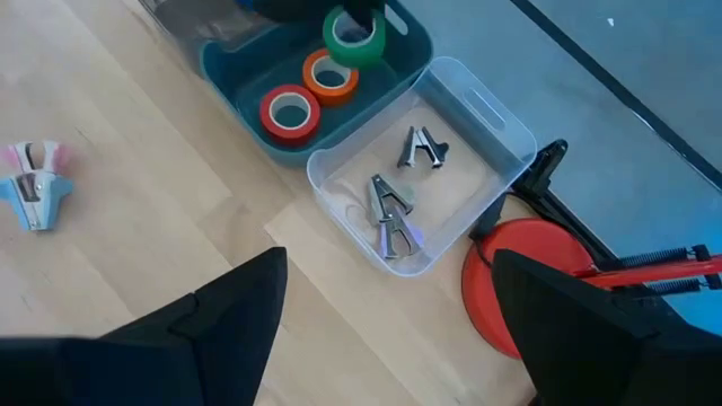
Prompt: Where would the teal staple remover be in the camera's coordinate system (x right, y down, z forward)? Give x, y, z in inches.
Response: (-11.8, -0.4, 13.2)

